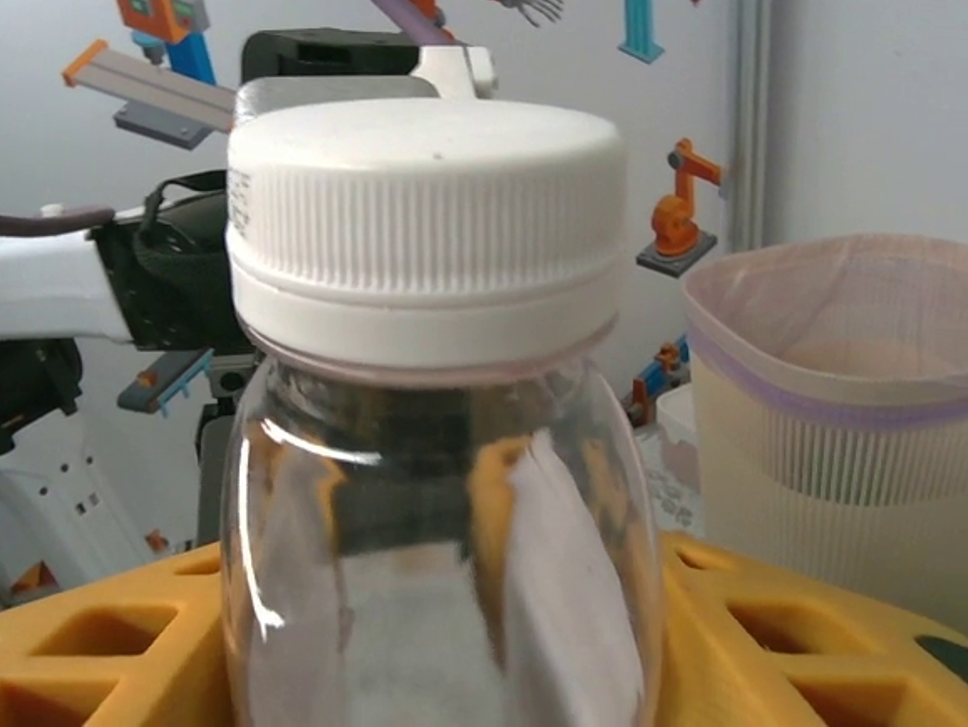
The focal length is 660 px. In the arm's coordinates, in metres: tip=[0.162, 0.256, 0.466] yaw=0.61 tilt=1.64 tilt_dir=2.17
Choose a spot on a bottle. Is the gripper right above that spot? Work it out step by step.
Bottle: at (429, 242)
Going straight down, the gripper lands at: (451, 564)
Gap right in the picture ≈ 0.004 m
Gap up in the picture ≈ -0.013 m, after correcting for the viewing angle (in raw pixels, the point is above the landing spot)
Picture right, in the arm's axes = (cos(yaw), sin(yaw)) = (cos(0.61), sin(0.61)) = (0.820, 0.573)
Picture up, in the arm's axes = (-sin(yaw), cos(yaw)) = (-0.573, 0.820)
Move = gap right × picture right + gap up × picture up = 0.004 × (0.820, 0.573) + (-0.013) × (-0.573, 0.820) = (0.011, -0.008) m
Goal = tip + move = (0.162, 0.256) + (0.011, -0.008) = (0.173, 0.248) m
Length of the move = √(0.011² + (-0.008)²) = 0.014 m
Lined up (within 0.02 m)? 0.014 < 0.02, so yes
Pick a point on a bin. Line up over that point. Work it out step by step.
Bin: at (848, 426)
Going straight down, the gripper lands at: (451, 564)
Gap right in the picture ≈ 0.230 m
Gap up in the picture ≈ 0.284 m
Picture right, in the arm's axes = (cos(yaw), sin(yaw)) = (cos(0.61), sin(0.61)) = (0.820, 0.573)
Picture up, in the arm's axes = (-sin(yaw), cos(yaw)) = (-0.573, 0.820)
Move = gap right × picture right + gap up × picture up = 0.230 × (0.820, 0.573) + 0.284 × (-0.573, 0.820) = (0.026, 0.365) m
Goal = tip + move = (0.162, 0.256) + (0.026, 0.365) = (0.188, 0.621) m
Length of the move = √(0.026² + 0.365²) = 0.366 m
Lined up to begin with (within 0.02 m)? 0.366 ≥ 0.02, so no
